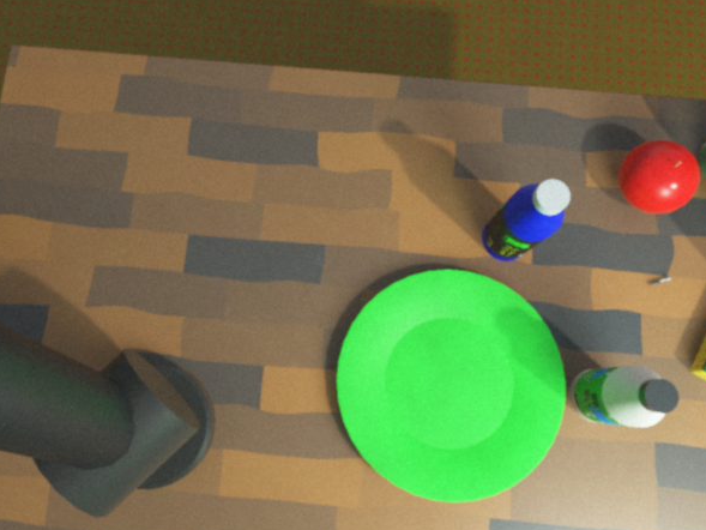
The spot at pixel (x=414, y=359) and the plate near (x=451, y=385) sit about 4.9 cm from each other.
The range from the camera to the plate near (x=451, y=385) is 74.0 cm.
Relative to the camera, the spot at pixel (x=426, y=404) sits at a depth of 73.5 cm.
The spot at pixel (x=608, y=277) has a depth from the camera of 77.3 cm.
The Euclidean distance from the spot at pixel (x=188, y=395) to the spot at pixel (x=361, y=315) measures 20.2 cm.
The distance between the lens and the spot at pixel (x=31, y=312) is 74.2 cm.
